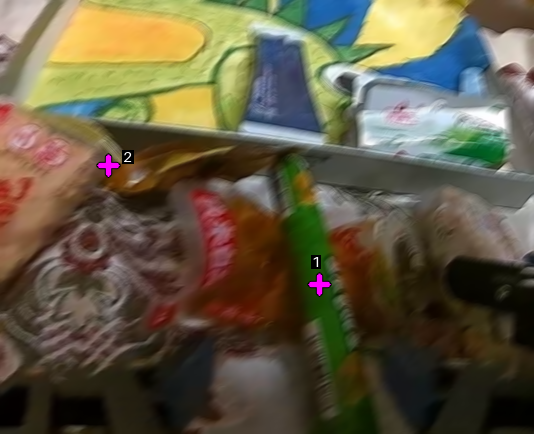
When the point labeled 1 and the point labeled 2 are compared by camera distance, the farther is the point labeled 2.
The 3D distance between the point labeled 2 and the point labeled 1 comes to 4.5 in.
